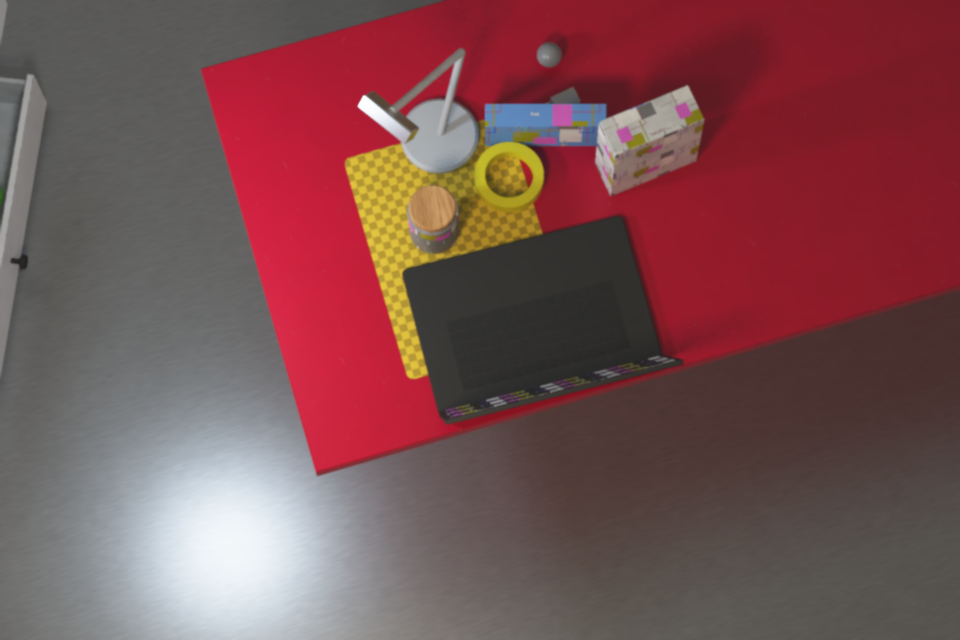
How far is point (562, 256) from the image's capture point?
13.679 feet

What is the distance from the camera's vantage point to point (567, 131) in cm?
416.6

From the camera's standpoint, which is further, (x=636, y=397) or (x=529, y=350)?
(x=636, y=397)

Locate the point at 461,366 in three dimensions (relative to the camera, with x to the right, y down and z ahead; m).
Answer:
(-0.028, 0.071, 4.123)

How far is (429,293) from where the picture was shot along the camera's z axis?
415.5 centimetres

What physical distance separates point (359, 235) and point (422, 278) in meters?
0.125

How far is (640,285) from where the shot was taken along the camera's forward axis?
4.155 metres

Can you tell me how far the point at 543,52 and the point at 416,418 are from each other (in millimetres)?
617

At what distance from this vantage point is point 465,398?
13.480ft

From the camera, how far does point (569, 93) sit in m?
4.224

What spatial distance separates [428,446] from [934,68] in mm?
1189

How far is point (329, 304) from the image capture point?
13.667 feet

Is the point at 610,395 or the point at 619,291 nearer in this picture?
the point at 619,291

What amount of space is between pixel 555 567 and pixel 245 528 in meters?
0.560

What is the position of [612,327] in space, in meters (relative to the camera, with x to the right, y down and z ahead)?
(0.204, 0.012, 4.137)

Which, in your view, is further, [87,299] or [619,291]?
[87,299]

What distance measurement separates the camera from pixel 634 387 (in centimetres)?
488.7
